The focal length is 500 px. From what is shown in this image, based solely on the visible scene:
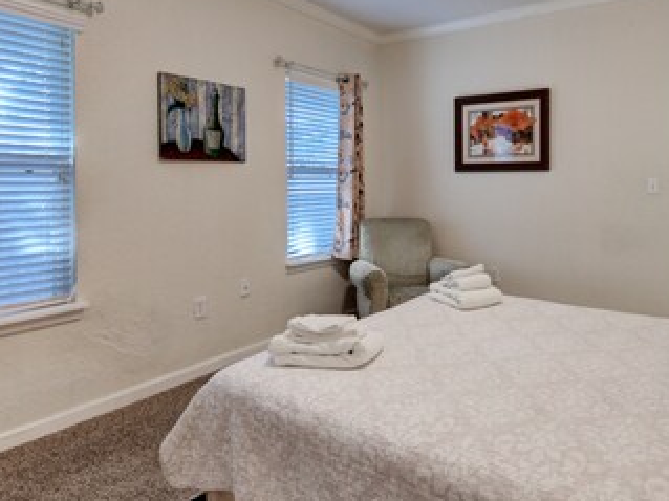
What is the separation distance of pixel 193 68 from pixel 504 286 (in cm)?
264

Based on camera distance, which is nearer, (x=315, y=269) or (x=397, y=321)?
(x=397, y=321)

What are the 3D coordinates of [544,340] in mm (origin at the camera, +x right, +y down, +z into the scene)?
(786, 328, 1805)

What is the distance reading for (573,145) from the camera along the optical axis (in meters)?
3.31

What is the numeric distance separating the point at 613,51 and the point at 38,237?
11.6 ft

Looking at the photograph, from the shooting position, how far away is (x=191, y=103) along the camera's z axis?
307 centimetres

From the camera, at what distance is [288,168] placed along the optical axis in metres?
3.69

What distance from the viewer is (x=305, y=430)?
137 centimetres

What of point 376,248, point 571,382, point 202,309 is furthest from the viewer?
point 376,248

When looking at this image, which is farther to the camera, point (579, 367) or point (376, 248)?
point (376, 248)

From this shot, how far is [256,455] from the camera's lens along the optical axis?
148 cm

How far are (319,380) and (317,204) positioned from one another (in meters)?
2.54

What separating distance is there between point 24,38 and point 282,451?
2.24m

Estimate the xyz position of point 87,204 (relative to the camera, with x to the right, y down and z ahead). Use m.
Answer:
(-1.19, -0.26, 2.76)

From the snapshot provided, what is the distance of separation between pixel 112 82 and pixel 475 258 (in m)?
2.72

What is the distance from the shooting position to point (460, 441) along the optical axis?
117cm

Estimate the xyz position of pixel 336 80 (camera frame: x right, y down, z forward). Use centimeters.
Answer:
(4, -136, 390)

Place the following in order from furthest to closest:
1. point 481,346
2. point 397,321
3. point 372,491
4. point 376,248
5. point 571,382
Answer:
point 376,248
point 397,321
point 481,346
point 571,382
point 372,491

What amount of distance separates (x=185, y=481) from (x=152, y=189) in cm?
176

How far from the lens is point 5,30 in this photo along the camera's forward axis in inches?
95.9

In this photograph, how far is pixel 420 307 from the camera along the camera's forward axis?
7.74ft

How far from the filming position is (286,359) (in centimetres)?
167

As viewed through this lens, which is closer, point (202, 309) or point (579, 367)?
point (579, 367)
